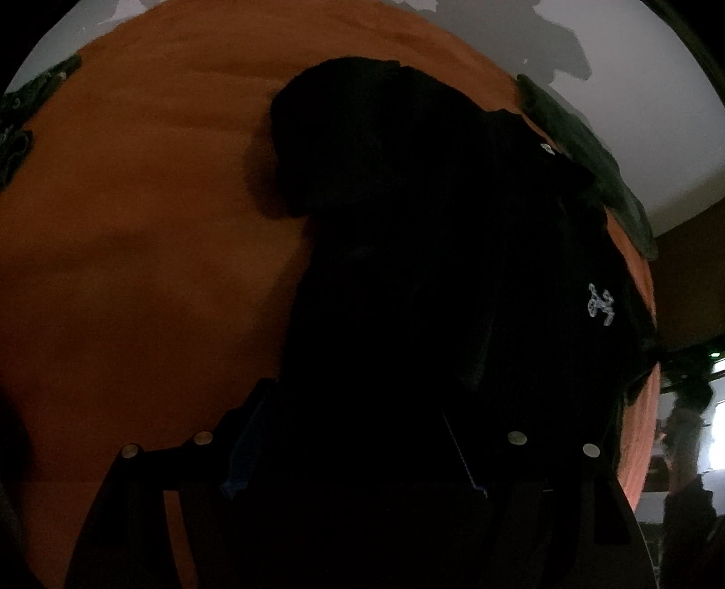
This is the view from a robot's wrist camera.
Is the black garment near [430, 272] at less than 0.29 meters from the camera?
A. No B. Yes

B

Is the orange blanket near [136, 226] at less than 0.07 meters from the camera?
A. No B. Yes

A

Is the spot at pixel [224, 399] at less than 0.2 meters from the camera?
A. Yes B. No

A

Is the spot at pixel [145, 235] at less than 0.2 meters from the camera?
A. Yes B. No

A

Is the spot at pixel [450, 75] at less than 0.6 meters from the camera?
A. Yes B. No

A

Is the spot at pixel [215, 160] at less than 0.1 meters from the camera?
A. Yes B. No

B

